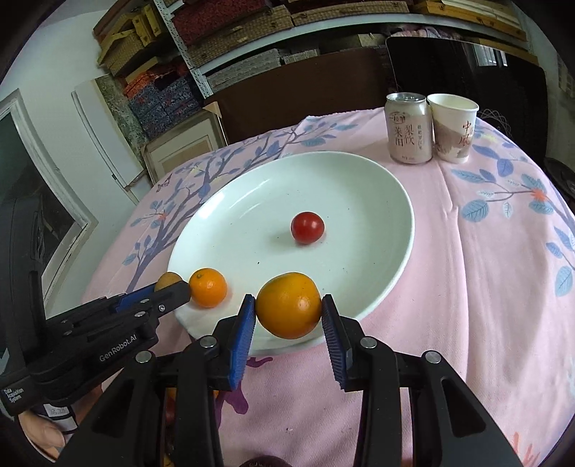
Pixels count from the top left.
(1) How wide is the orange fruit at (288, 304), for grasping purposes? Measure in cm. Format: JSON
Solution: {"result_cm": 3.5}
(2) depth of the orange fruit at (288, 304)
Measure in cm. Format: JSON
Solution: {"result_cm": 10.9}
